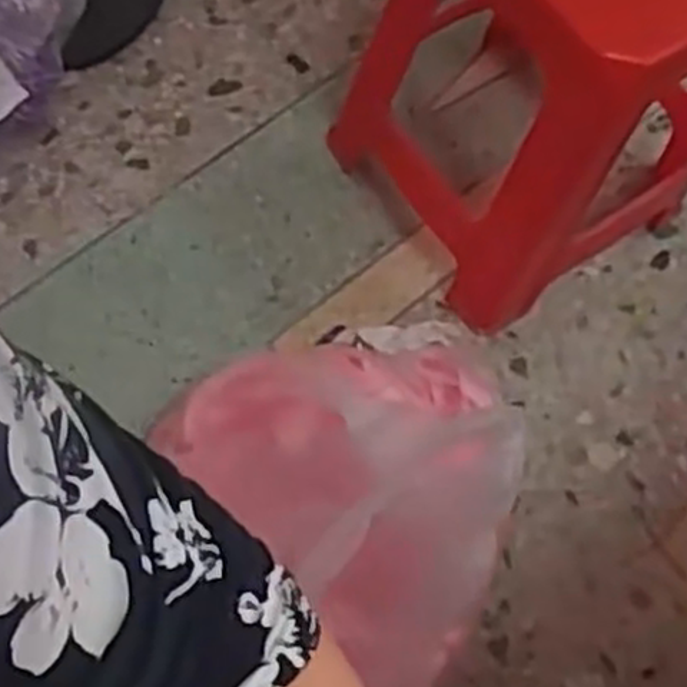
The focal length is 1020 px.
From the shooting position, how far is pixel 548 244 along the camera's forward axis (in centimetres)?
119.7

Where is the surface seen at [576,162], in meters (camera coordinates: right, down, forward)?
(0.248, -0.194, 1.107)

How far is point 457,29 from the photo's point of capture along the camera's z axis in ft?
4.567

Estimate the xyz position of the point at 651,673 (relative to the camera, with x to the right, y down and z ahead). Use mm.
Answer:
(339, 364, 1159)

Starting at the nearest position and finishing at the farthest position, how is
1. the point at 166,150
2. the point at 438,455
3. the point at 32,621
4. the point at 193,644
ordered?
the point at 32,621, the point at 193,644, the point at 438,455, the point at 166,150

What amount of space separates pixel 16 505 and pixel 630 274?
119.8cm

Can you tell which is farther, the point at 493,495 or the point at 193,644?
the point at 493,495

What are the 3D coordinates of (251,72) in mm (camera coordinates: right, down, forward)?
(-129, -377, 1398)

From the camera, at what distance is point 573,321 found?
4.332 feet

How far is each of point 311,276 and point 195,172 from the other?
21.3 centimetres

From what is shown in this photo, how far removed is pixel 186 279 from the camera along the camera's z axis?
1.262 metres

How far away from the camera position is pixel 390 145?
1.283 metres

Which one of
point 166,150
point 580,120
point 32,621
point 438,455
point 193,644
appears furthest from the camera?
point 166,150

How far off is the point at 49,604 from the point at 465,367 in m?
0.945

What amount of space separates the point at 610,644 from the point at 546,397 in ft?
0.968

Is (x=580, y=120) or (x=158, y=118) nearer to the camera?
(x=580, y=120)

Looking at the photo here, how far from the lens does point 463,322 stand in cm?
128.4

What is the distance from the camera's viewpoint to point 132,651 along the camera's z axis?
1.034 ft

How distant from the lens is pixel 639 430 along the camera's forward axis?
4.210ft

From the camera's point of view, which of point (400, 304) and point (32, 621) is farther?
point (400, 304)

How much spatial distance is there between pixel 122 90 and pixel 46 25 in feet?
0.545

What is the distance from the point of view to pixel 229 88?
54.51 inches

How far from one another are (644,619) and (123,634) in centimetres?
100.0
